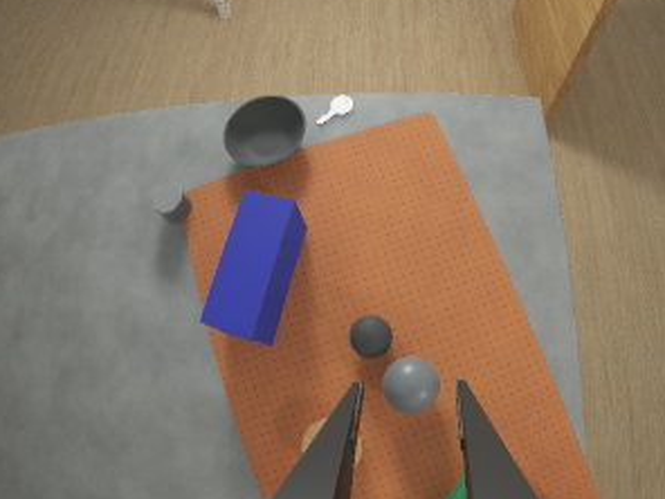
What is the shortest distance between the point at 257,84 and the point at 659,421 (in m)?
1.94

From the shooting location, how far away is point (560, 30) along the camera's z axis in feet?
4.02

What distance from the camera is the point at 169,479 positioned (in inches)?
17.39

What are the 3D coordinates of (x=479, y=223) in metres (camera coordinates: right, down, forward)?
(0.162, -0.029, 0.489)

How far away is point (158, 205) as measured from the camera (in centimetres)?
50.4

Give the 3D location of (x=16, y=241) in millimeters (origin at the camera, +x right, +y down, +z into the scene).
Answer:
(-460, -12, 561)

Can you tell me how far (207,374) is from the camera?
1.555ft

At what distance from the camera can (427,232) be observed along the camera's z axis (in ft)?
1.61

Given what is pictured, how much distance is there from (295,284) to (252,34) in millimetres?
1692

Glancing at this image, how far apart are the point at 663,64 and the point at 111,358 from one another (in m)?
2.32

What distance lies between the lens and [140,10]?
6.607 feet

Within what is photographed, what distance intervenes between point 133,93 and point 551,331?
6.330 feet

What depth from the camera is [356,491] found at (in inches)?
16.38

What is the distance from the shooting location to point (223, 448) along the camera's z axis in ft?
1.47
